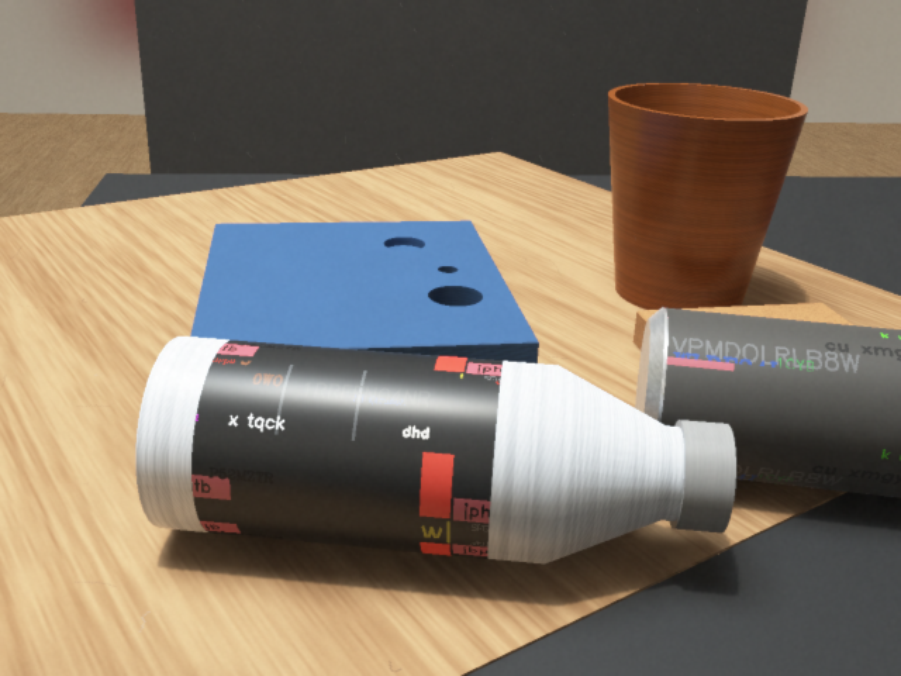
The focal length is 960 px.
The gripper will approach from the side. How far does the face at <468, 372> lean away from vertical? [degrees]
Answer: 87 deg
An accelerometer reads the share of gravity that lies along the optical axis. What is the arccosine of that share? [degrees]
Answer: 65 deg
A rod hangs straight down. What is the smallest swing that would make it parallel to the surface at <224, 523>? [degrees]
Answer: 28 deg
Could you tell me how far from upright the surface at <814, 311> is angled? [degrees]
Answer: 90 deg
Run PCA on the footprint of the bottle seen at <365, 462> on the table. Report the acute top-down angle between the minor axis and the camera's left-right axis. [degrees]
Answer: 85 deg
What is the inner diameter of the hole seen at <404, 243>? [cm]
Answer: 2 cm
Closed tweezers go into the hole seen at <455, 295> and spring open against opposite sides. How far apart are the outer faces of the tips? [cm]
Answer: 2 cm
